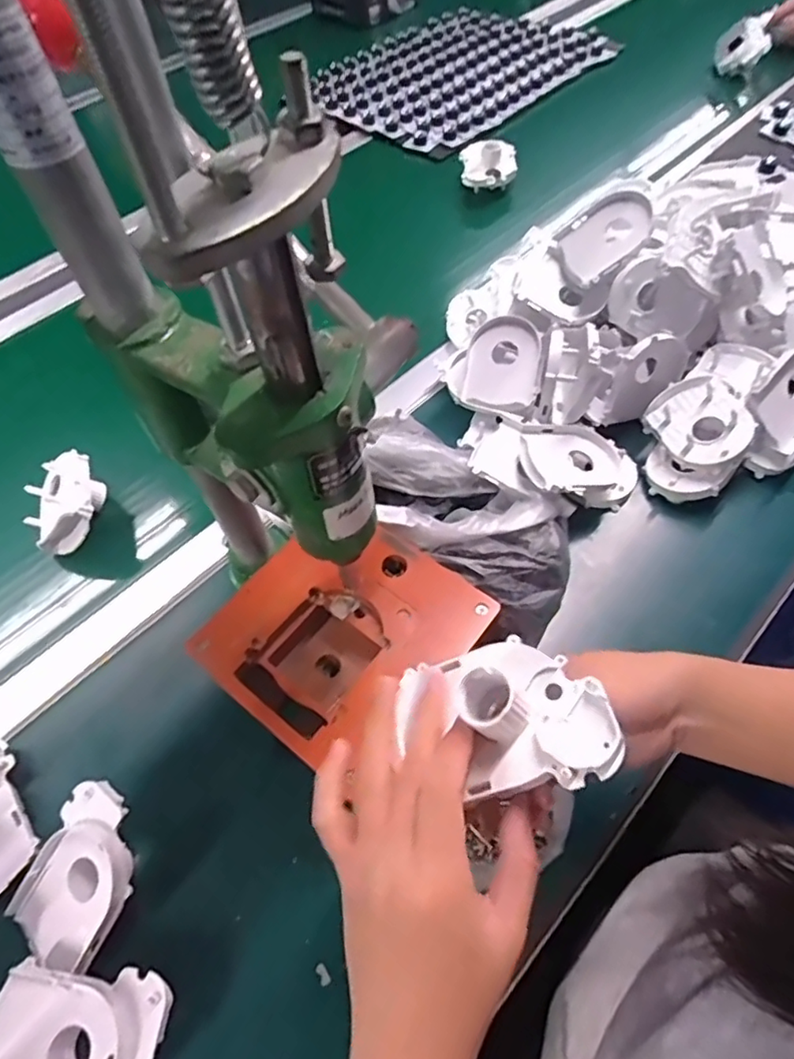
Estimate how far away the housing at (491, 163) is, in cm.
77.3
